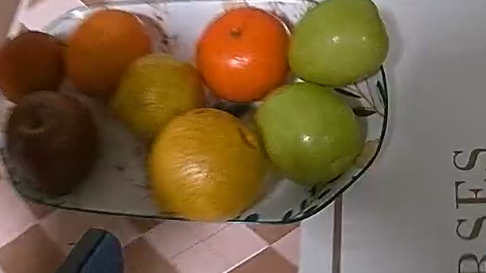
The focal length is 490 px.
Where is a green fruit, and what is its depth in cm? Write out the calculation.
Position in the image: (339, 43)
Edge pixels: (289, 61), (383, 23)
Span in pixels = sqrt((383 - 289)^2 + (61 - 23)^2) = 101 px
Real span: about 5.8 cm
Distance = focal length * real span / span in pixels = 490 * 5.8 / 101 = 28.1 cm
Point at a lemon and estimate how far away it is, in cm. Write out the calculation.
Position in the image: (208, 168)
Edge pixels: (150, 184), (260, 148)
Span in pixels = sqrt((260 - 150)^2 + (184 - 148)^2) = 116 px
Real span: about 6.1 cm
Distance = focal length * real span / span in pixels = 490 * 6.1 / 116 = 25.8 cm
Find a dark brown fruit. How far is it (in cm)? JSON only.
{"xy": [50, 132], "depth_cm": 26.1}
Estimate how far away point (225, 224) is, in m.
0.29
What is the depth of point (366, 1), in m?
0.28
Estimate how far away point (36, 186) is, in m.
0.27
